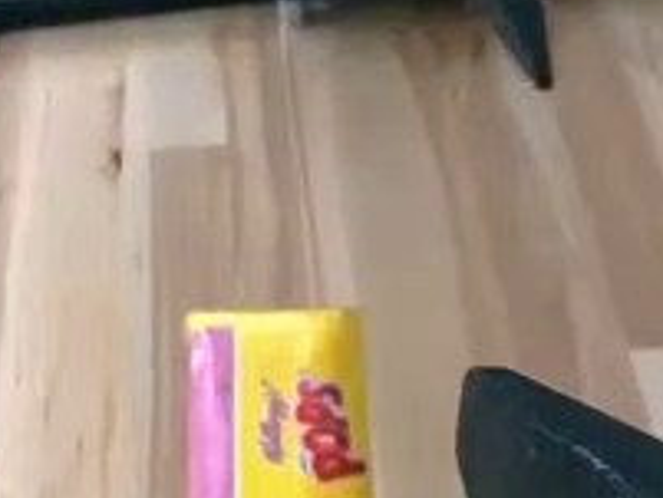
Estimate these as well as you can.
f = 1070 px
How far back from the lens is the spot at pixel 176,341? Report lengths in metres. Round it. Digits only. 0.40
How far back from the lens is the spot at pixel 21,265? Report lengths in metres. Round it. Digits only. 0.42
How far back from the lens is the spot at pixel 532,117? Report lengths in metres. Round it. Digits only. 0.46
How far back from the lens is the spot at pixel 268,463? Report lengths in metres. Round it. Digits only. 0.23
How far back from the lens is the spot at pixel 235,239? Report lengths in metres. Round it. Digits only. 0.42
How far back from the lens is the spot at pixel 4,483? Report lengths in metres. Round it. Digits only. 0.36
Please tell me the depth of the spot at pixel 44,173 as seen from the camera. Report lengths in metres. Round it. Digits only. 0.45
